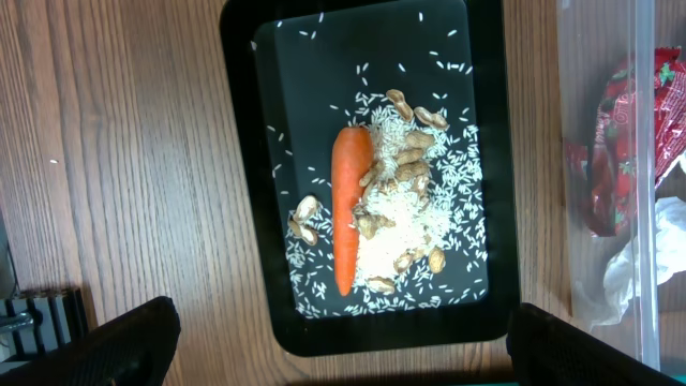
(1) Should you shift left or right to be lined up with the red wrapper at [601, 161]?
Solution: Right
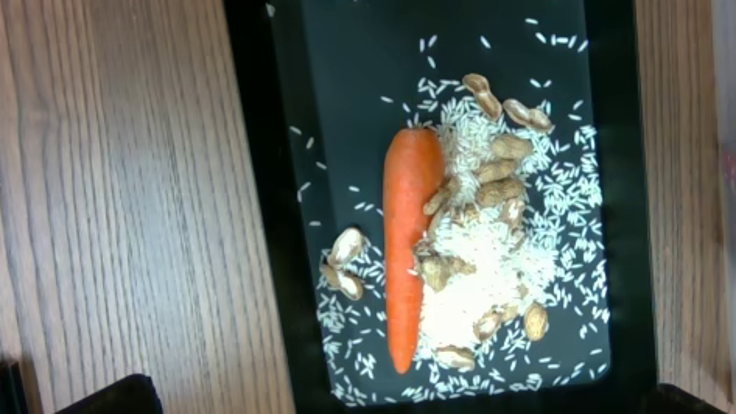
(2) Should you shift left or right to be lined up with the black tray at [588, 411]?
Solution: Right
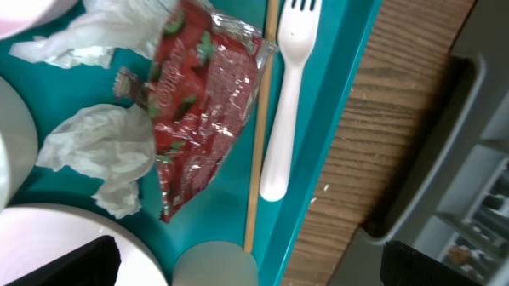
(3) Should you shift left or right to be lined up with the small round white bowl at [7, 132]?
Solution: Left
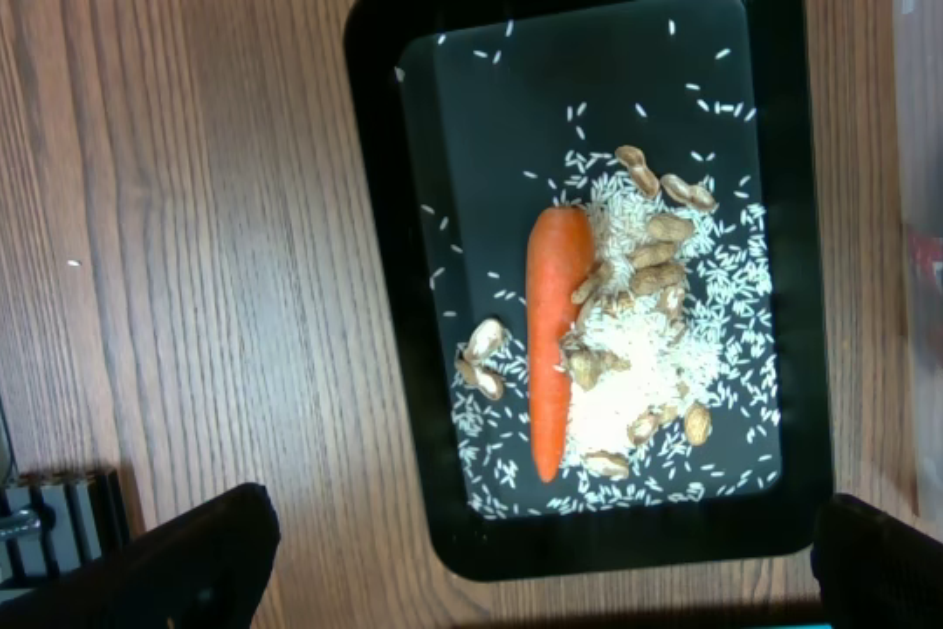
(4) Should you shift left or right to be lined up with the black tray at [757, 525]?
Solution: Right
